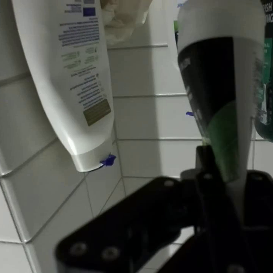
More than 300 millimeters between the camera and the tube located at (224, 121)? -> No
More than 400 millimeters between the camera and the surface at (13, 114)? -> No
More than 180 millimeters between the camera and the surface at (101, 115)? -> Yes
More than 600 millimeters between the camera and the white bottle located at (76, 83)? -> No
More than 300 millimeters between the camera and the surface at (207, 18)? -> No
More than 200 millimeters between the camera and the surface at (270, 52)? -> Yes
